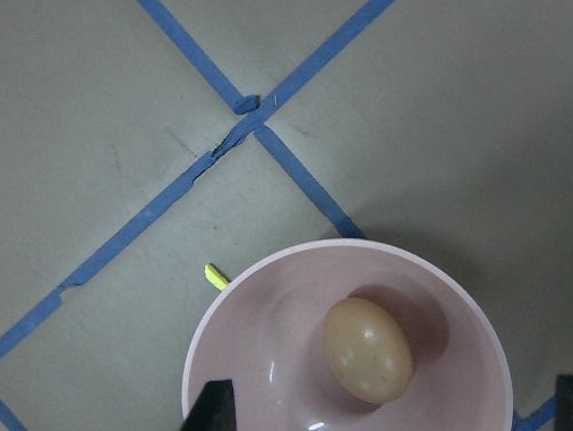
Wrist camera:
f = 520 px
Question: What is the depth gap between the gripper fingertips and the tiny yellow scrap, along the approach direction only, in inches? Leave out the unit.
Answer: 5.1

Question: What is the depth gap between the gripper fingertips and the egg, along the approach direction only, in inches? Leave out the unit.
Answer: 3.6

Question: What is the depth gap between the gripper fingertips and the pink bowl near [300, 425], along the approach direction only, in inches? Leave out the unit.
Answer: 4.5

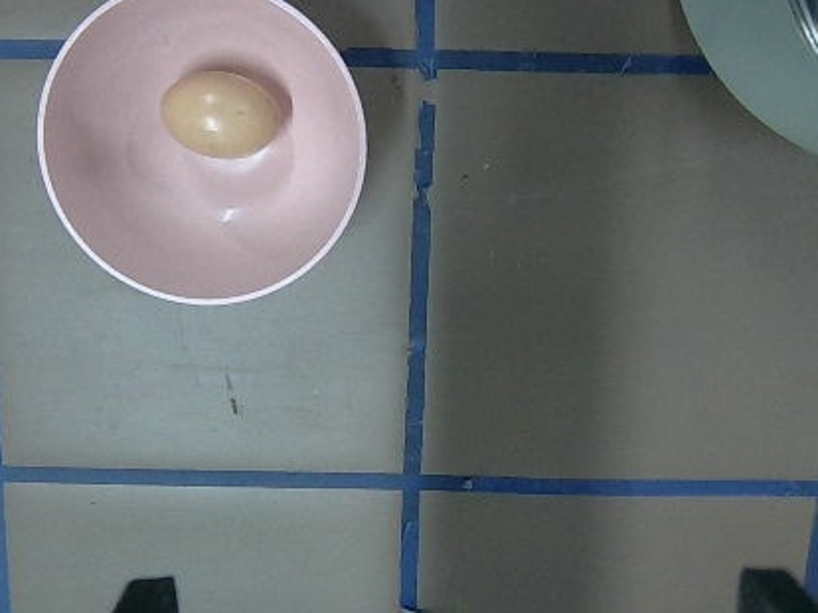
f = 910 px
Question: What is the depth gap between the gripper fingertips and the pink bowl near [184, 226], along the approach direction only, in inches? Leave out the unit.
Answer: 12.8

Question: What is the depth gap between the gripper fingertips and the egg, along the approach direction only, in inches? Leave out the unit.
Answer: 11.8

